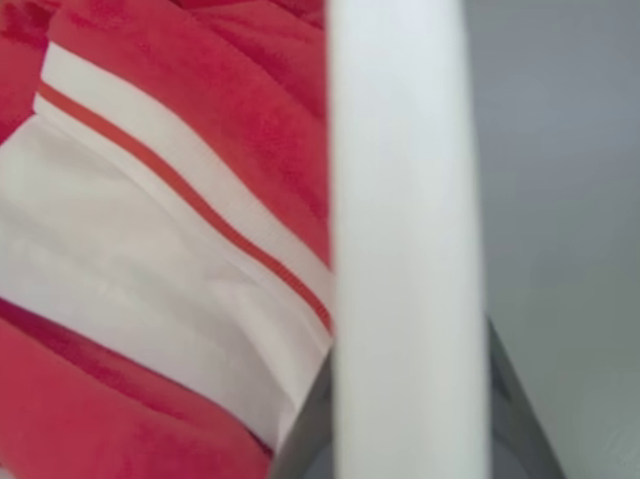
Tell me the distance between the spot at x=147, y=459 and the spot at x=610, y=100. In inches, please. roughly 14 inches
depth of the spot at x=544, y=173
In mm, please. roughly 383 millimeters
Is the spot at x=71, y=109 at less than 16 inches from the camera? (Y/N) Y
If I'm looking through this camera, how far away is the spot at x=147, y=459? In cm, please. roughly 14 centimeters
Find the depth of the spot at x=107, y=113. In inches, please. roughly 7 inches
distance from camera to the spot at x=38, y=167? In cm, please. roughly 17 centimeters
